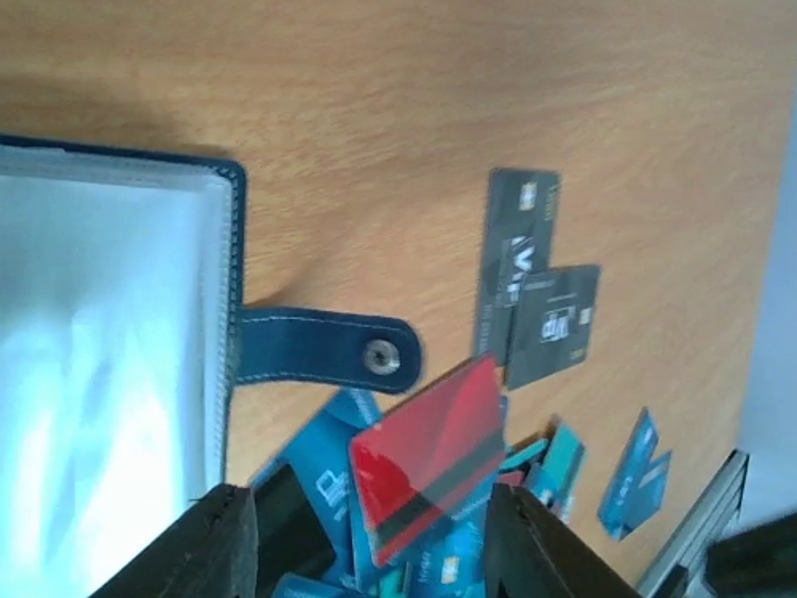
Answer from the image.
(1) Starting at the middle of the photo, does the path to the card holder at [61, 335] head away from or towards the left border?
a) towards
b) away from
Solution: a
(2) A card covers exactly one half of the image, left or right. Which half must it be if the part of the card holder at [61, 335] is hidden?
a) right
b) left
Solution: b
